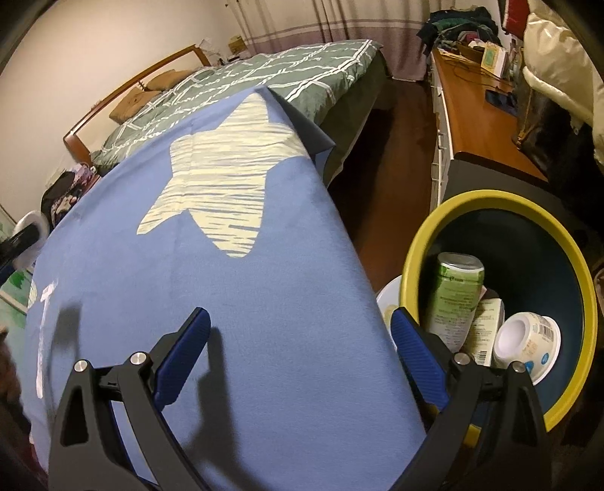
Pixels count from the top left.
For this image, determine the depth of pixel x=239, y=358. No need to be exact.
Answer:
Close to 4 in.
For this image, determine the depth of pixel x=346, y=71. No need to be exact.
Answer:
Close to 33 in.
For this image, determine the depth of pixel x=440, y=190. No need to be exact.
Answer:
Close to 21 in.
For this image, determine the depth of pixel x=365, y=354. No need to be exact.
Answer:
Close to 4 in.
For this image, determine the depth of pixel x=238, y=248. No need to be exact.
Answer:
Close to 6 in.
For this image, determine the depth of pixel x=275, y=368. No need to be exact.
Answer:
Close to 4 in.
